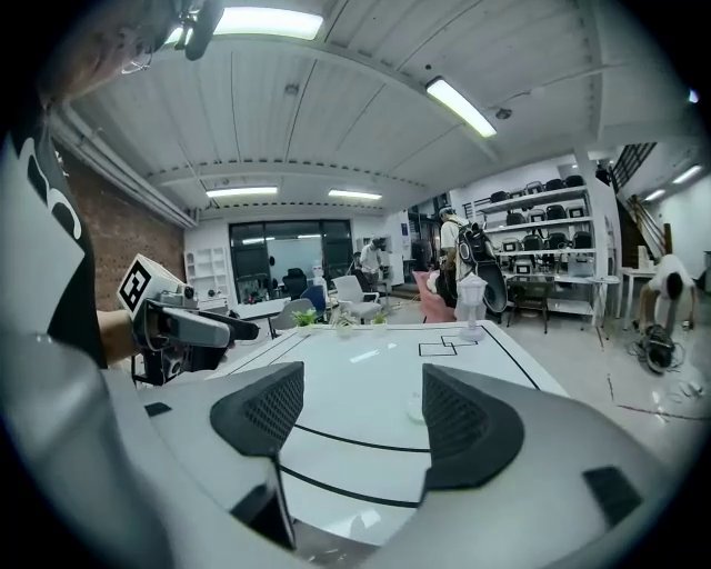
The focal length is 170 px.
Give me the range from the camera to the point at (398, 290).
505.7 centimetres
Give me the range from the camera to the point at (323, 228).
475.2 centimetres
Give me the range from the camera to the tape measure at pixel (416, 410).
23.7 centimetres
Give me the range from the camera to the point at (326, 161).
257.6 centimetres
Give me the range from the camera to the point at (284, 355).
48.1 centimetres
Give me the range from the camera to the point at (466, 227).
139.5 centimetres
